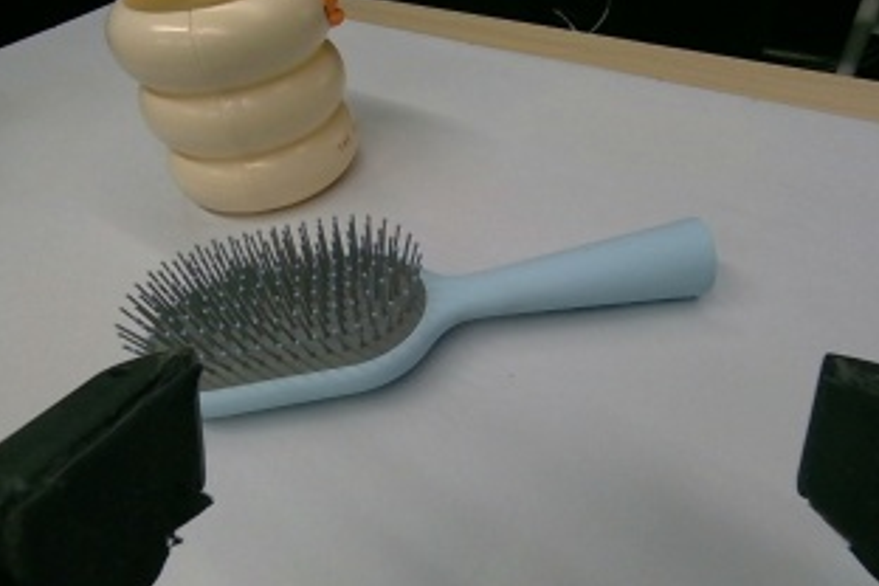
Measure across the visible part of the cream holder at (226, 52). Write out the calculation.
True size ≈ 9.7 cm
Edge pixels: (141, 109), (343, 69)
Size in the image = √((343 - 141)² + (109 - 69)²) = 206 px
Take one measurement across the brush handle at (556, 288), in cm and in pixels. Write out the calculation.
True size ≈ 10.1 cm
Edge pixels: (451, 313), (715, 252)
Size in the image = √((715 - 451)² + (313 - 252)²) = 271 px
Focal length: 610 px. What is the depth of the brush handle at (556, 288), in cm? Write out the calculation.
Distance from the camera = focal length · true size / size in the image = 610 · 10.1 / 271 = 22.7 cm
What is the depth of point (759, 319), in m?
0.230
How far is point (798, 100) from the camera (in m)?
0.380
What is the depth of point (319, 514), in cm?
19.7
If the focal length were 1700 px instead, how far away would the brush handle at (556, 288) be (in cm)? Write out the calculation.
Distance from the camera = focal length · true size / size in the image = 1700 · 10.1 / 271 = 63.4 cm
